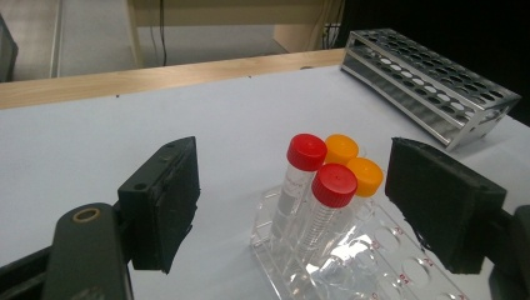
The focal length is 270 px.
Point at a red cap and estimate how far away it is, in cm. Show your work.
Position in the image: (334, 188)
Opposite edges: (316, 173), (351, 197)
Span in pixels = sqrt((351 - 316)^2 + (197 - 173)^2) = 42 px
Actual span: about 2.0 cm
Distance from the camera = focal length * actual span / span in pixels = 270 * 2.0 / 42 = 12.9 cm
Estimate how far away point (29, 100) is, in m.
0.36
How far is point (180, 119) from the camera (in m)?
0.35
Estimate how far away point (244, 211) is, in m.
0.26
